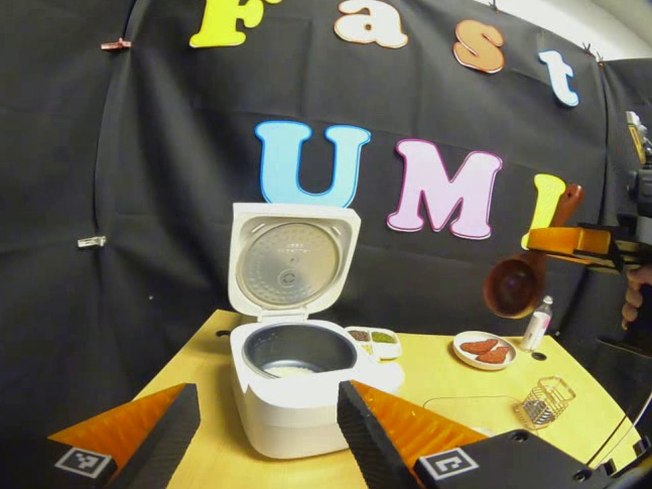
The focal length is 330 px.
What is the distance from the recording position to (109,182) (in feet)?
2.625

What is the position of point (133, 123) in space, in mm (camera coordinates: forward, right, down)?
(790, -570, -427)

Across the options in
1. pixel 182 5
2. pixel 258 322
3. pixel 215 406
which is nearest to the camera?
pixel 215 406

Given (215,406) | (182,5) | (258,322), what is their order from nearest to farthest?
(215,406)
(258,322)
(182,5)

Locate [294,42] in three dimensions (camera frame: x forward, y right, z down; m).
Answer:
(0.804, -0.062, -0.697)

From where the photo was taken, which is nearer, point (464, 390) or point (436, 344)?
point (464, 390)

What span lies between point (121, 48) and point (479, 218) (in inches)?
51.99

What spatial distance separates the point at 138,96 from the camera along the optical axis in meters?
0.774

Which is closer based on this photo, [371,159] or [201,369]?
[201,369]

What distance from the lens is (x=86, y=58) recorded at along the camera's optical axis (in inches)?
23.58

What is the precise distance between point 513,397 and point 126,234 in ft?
3.966

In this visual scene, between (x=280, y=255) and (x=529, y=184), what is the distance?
35.62 inches

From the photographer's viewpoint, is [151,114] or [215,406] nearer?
[215,406]

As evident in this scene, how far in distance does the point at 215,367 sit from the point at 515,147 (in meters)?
1.142

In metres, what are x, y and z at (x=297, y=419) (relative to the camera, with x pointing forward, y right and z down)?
(0.356, -0.025, 0.254)

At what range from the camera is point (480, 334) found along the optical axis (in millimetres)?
908

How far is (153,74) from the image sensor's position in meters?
0.760

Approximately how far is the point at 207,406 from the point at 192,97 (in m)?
0.929

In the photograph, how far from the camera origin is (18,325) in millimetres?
509

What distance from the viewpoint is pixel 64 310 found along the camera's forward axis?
684 millimetres

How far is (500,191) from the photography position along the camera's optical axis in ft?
3.061

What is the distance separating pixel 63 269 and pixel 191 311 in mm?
443

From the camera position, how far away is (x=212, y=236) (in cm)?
91.3
